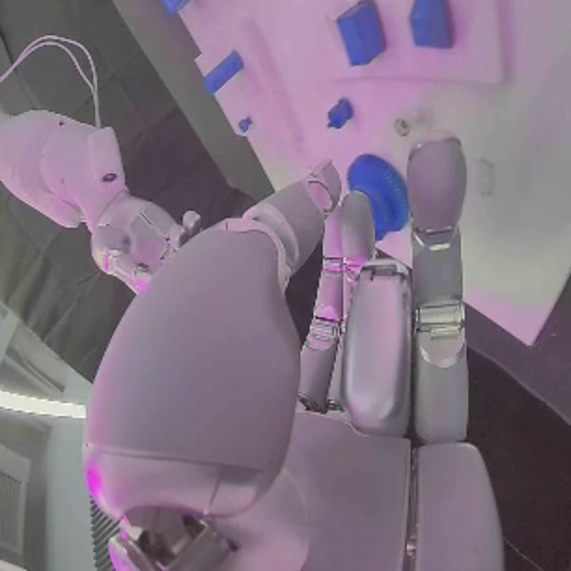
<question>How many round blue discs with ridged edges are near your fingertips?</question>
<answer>One</answer>
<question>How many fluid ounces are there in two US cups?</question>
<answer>There are 16 US fluid ounces in two US cups.</answer>
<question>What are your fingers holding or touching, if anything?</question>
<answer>They seem to be at a round, ridged blue object</answer>
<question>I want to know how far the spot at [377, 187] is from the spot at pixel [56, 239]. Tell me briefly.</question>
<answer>They're about 1.258 m apart.</answer>
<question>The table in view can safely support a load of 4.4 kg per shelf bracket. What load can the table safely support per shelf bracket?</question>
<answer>The table can safely support 4.4 kg per shelf bracket.</answer>
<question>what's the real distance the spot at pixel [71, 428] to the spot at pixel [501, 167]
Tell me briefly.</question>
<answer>They're about 2.515 m apart.</answer>
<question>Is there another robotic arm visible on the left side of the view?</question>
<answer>Yes, there is</answer>
